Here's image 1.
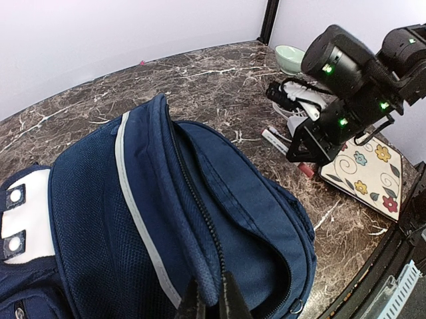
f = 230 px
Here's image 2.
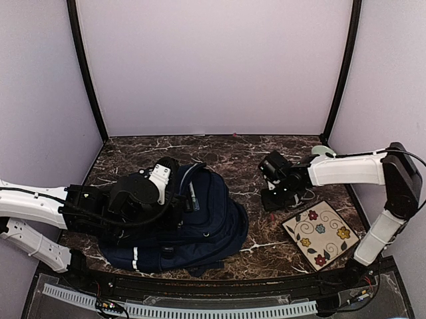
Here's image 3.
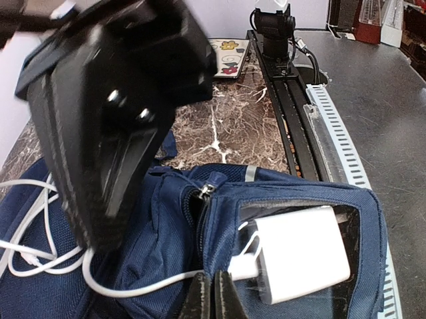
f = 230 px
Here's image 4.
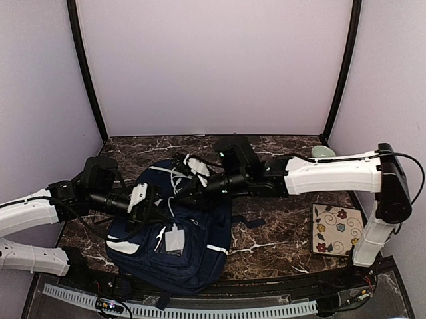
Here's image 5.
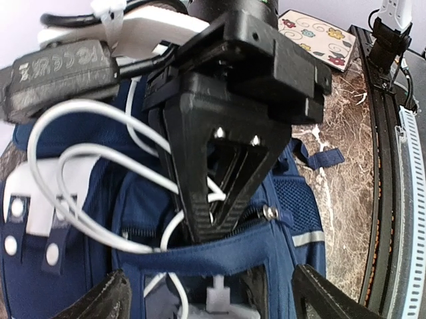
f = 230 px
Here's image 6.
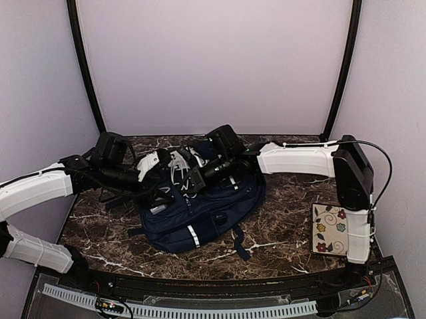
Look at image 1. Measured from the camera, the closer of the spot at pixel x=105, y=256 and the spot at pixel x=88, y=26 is the spot at pixel x=105, y=256.
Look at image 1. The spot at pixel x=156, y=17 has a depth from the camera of 54.7 cm.
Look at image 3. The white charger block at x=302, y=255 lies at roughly 10.9 cm from the camera.
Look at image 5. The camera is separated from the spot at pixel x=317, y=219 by 22.2 cm.
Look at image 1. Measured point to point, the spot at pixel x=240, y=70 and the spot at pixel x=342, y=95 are 43.8 cm apart.
